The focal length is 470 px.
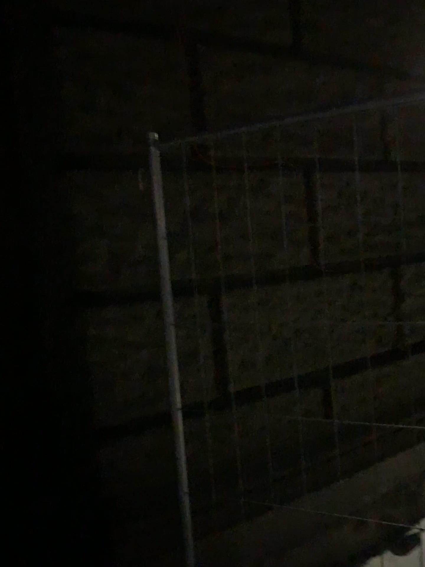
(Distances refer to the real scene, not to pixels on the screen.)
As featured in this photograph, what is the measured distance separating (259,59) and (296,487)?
77.2 inches

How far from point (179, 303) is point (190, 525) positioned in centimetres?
91

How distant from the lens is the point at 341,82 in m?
2.38

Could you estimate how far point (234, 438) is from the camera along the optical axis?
2061mm

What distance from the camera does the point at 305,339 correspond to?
2.25 m

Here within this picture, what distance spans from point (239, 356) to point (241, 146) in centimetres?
92

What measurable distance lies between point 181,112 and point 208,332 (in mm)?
907

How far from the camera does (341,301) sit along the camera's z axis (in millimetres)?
2371

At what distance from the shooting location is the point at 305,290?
7.38 feet

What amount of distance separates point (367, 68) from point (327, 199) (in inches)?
30.9

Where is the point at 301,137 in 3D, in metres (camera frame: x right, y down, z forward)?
(0.42, -0.66, 2.23)

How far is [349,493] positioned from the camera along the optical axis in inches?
92.2

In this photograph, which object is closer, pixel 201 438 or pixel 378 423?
pixel 201 438

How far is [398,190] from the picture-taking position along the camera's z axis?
2.61 m

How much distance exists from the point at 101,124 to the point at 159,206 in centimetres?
44

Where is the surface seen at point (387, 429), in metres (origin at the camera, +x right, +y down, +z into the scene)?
(0.95, 0.83, 2.56)

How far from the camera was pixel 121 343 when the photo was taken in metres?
1.79

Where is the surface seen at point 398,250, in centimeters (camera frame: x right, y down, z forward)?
(105, -15, 264)

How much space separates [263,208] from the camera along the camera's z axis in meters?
2.11

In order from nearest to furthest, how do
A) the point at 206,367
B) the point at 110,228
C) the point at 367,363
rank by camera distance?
the point at 110,228 < the point at 206,367 < the point at 367,363

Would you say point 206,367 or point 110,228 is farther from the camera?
point 206,367

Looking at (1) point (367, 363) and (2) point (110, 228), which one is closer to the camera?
(2) point (110, 228)

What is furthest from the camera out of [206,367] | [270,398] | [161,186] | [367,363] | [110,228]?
[367,363]
